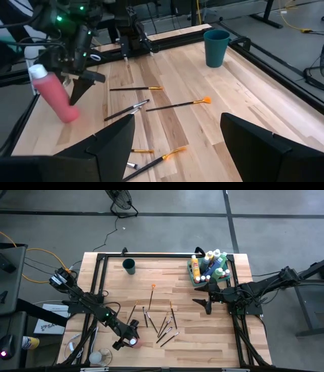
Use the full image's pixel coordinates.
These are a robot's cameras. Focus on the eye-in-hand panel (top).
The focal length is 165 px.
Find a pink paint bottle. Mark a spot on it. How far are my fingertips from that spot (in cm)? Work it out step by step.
Where the fingertips would meet: at (181, 118), depth ≈ 10.9 cm
Pink paint bottle: at (53, 95), depth ≈ 39.2 cm
Ahead = object depth − fingertip depth = 39.2 − 10.9 = 28.3 cm
Right of the fingertips ≈ -28.0 cm
Down from the fingertips ≈ -0.8 cm
Total distance = √(ahead² + right² + down²) = √(28.3² + (-28.0)² + (-0.8)²) = 39.8 cm
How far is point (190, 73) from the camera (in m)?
0.557
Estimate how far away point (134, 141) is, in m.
0.378
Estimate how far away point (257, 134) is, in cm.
7.3
